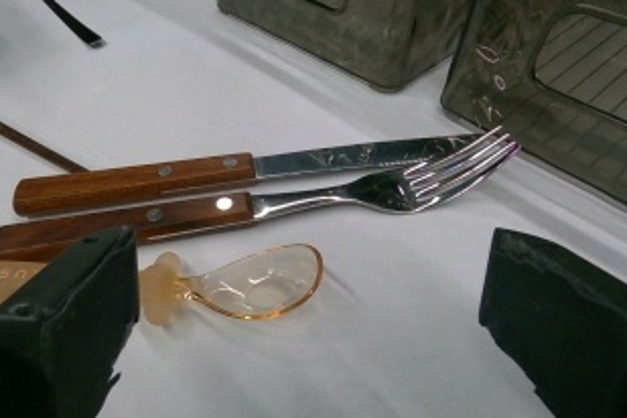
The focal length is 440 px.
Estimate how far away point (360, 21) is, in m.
0.211
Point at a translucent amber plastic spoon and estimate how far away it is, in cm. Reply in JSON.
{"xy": [254, 289], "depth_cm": 15.2}
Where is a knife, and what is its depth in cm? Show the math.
Position in the image: (175, 179)
Endpoints: (12, 199), (469, 143)
Apparent size = √((469 - 12)² + (199 - 143)²) = 460 px
Physical size ≈ 19.0 cm
Depth = focal length × physical size / apparent size = 440 × 19.0 / 460 = 18.2 cm
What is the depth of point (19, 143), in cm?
21.3
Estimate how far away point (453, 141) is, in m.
0.193
